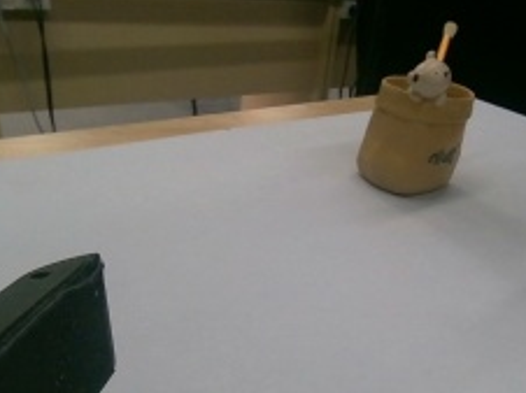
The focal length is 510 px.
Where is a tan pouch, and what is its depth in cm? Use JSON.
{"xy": [415, 131], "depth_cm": 37.3}
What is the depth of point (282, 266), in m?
0.298
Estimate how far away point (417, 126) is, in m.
0.371
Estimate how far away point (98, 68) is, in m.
1.483
